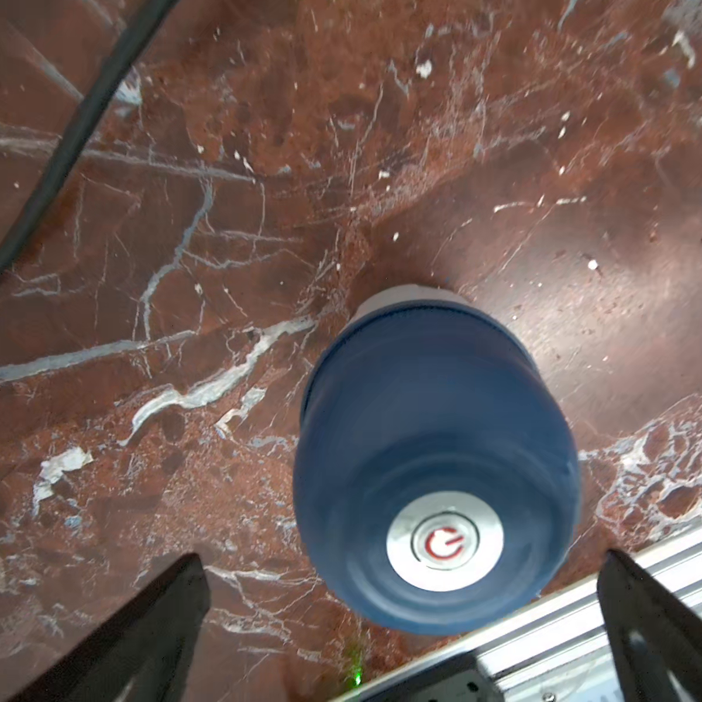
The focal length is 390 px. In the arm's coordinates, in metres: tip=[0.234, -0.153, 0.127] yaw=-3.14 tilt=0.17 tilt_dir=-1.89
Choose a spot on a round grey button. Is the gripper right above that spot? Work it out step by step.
Round grey button: pixel (442, 542)
Where the gripper would land: (396, 558)
Offset right in the picture ~ 0.012 m
Offset up in the picture ~ 0.004 m
Picture right, in the arm's axes = (cos(yaw), sin(yaw)) = (cos(-3.14), sin(-3.14)) = (-1.000, -0.002)
Picture up, in the arm's axes = (-sin(yaw), cos(yaw)) = (0.002, -1.000)
Move = offset right * picture right + offset up * picture up = 0.012 * (-1.000, -0.002) + 0.004 * (0.002, -1.000) = (-0.012, -0.004) m
New position = tip + move = (0.234, -0.153) + (-0.012, -0.004) = (0.222, -0.157) m
Distance to move = sqrt((-0.012)**2 + (-0.004)**2) = 0.013 m
Lined up (within 0.02 m)? 0.013 < 0.02, so yes
